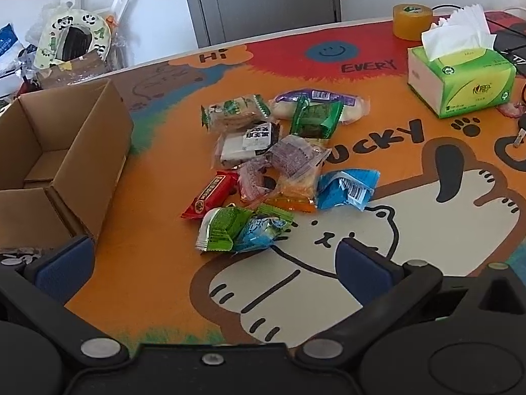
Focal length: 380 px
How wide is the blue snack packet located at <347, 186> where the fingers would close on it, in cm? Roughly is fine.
about 3 centimetres
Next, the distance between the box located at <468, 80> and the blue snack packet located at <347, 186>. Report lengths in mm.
about 227 millimetres
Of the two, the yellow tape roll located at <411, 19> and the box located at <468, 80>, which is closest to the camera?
the box
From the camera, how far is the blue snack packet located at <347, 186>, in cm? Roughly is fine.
about 33 centimetres
